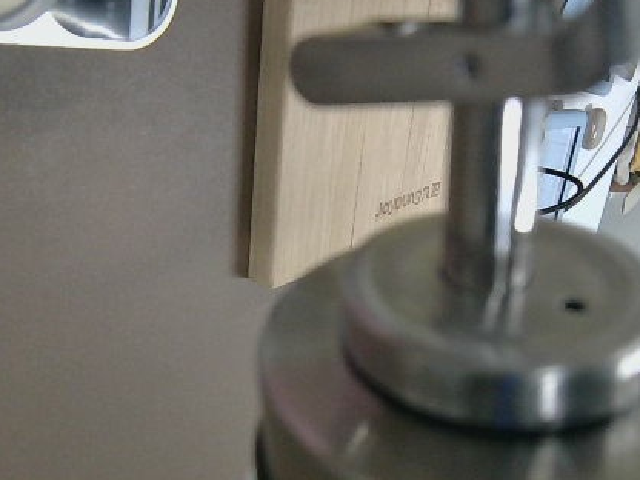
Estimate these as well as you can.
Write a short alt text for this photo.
A blurry metal cylinder with a post and crossbar stands in front of a pale wooden board on a grey-brown surface.
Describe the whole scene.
A shiny metal cylindrical object with an upright post and a crossbar fills the right side of the foreground, out of focus. Behind it, a light wooden board with small dark lettering lies against a plain grey-brown surface. Part of a white-edged shiny object shows at the top left, and a dark cable and some clutter are visible at the right edge.
distance from camera to the spot at (639, 371)?
Approx. 13.7 centimetres
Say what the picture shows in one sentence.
The picture shows a close-up of a metal cylindrical object with a post on top, with a light wooden board and a plain grey-brown surface behind it.
How far is the point located at (503, 399) from where the picture was taken?
Approx. 13.5 centimetres
